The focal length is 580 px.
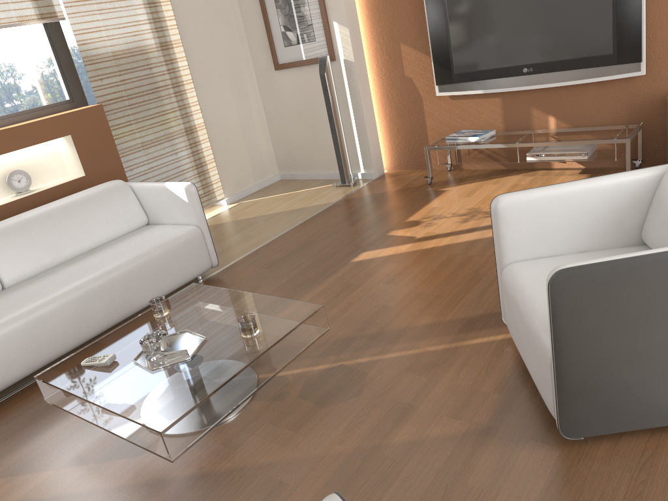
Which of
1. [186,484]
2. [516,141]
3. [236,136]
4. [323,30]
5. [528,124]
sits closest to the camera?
[186,484]

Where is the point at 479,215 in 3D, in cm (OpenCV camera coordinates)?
(101, -24, 401)

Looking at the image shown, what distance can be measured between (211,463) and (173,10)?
4126mm

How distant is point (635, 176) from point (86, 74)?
165 inches

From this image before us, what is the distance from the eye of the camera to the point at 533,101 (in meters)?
4.55

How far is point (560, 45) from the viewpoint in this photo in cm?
419

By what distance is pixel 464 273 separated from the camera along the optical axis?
10.6ft

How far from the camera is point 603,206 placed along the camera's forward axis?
2287 mm

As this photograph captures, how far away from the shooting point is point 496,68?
4.53 m

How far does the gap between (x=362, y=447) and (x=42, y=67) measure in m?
3.91

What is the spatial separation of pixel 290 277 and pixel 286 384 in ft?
3.89

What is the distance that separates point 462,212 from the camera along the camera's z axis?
414 cm

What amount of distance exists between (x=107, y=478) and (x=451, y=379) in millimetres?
1393

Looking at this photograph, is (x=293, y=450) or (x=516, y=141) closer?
(x=293, y=450)

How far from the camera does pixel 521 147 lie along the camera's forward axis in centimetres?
476

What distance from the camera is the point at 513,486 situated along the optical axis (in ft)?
5.89

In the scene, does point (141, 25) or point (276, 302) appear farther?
point (141, 25)

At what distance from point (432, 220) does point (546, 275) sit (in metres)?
1.94

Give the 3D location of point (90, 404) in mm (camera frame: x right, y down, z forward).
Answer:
(-1006, 637, 2388)

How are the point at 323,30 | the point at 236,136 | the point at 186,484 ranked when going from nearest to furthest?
the point at 186,484 < the point at 323,30 < the point at 236,136

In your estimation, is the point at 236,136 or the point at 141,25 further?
the point at 236,136

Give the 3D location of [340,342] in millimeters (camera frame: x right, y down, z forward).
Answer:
(33, 445, 2807)

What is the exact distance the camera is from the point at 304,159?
5897mm
